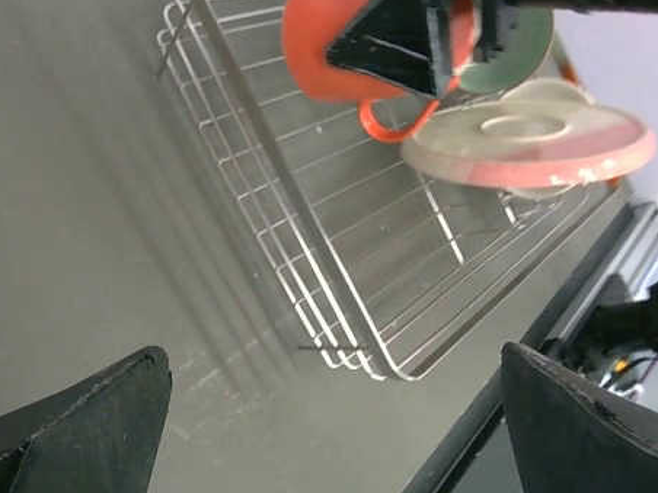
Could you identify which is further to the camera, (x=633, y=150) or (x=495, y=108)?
(x=495, y=108)

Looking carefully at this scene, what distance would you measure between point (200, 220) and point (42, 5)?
17.8cm

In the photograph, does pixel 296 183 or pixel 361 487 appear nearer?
pixel 296 183

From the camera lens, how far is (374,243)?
1.724ft

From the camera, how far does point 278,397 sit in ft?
1.399

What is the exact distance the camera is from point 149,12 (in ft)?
1.454

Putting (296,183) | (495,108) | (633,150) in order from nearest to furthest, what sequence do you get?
(296,183)
(633,150)
(495,108)

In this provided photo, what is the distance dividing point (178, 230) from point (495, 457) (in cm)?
37.5

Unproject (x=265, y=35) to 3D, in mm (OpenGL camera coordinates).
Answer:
(-55, 183, -508)

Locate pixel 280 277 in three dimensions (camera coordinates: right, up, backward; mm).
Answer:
(-39, -25, -454)

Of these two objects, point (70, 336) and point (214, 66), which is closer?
point (70, 336)

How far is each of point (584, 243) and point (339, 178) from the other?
16.20 inches

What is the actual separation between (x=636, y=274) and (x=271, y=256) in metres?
0.608

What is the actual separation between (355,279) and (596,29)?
2.002ft

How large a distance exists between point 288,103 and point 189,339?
0.746 feet

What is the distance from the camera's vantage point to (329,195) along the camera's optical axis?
50.6 centimetres

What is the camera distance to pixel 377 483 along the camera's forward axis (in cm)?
46.0

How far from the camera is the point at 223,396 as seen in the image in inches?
15.78

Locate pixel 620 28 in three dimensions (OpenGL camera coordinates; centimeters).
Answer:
(41.6, 31.0, -82.6)

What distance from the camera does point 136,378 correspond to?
0.124 meters

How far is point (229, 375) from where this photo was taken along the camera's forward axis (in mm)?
407

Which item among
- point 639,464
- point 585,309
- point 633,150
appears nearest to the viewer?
point 639,464

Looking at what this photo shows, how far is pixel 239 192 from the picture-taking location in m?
0.453
